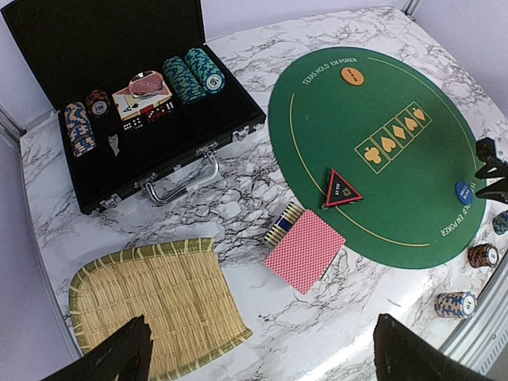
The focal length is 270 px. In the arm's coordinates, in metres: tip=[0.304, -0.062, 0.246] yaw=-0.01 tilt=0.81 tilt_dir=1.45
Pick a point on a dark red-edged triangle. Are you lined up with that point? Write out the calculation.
Dark red-edged triangle: at (343, 194)
Going straight down, the gripper lands at: (241, 308)
Error right in the picture ≈ 0.144 m
Error up in the picture ≈ 0.152 m
Picture right, in the arm's axes = (cos(yaw), sin(yaw)) = (cos(-0.01), sin(-0.01)) = (1.000, -0.010)
Picture up, in the arm's axes = (-sin(yaw), cos(yaw)) = (0.010, 1.000)
Move = error right * picture right + error up * picture up = 0.144 * (1.000, -0.010) + 0.152 * (0.010, 1.000) = (0.146, 0.151) m
New position = tip + move = (0.304, -0.062) + (0.146, 0.151) = (0.450, 0.089) m
Length of the move = sqrt(0.146^2 + 0.151^2) = 0.210 m
Lined up (within 0.02 m)? 0.210 >= 0.02, so no
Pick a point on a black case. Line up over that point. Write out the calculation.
Black case: at (82, 47)
Going straight down, the gripper lands at: (241, 308)
Error right in the picture ≈ -0.254 m
Error up in the picture ≈ 0.338 m
Picture right, in the arm's axes = (cos(yaw), sin(yaw)) = (cos(-0.01), sin(-0.01)) = (1.000, -0.010)
Picture up, in the arm's axes = (-sin(yaw), cos(yaw)) = (0.010, 1.000)
Move = error right * picture right + error up * picture up = -0.254 * (1.000, -0.010) + 0.338 * (0.010, 1.000) = (-0.251, 0.341) m
New position = tip + move = (0.304, -0.062) + (-0.251, 0.341) = (0.053, 0.279) m
Length of the move = sqrt((-0.251)^2 + 0.341^2) = 0.423 m
Lined up to begin with (within 0.02 m)? 0.423 >= 0.02, so no
